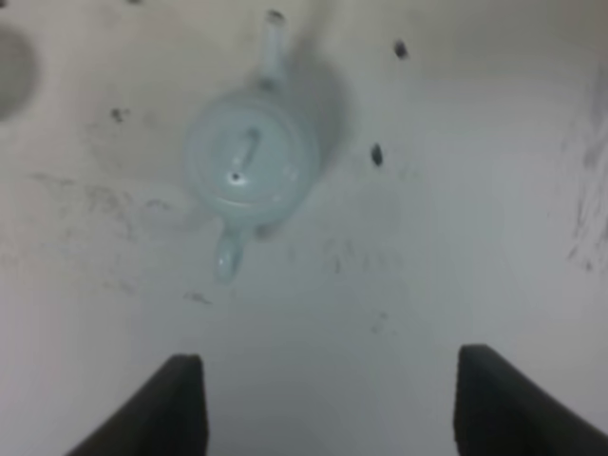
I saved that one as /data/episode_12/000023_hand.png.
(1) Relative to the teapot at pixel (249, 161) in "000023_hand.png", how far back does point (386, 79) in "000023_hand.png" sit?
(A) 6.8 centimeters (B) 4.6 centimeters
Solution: A
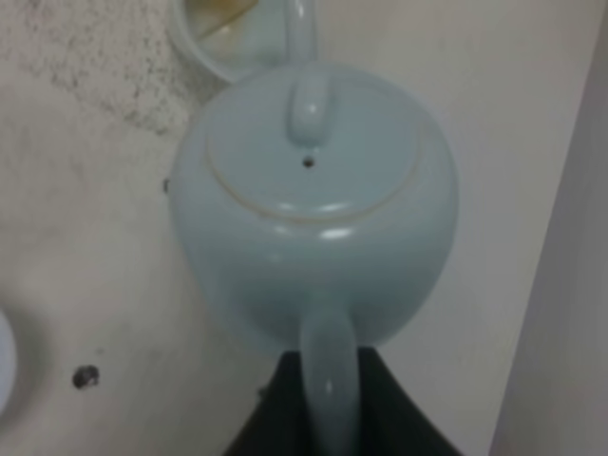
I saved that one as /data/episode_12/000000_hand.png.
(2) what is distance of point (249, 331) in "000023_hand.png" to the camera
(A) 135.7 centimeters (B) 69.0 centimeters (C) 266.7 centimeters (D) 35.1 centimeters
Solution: D
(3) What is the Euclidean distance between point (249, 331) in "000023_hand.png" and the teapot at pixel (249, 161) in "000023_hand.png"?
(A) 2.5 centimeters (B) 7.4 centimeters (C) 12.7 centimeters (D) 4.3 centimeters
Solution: C
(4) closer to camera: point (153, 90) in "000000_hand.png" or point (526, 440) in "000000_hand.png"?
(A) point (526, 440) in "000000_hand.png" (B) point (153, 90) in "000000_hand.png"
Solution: B
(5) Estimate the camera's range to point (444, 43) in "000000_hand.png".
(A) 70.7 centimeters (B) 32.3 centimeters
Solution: B
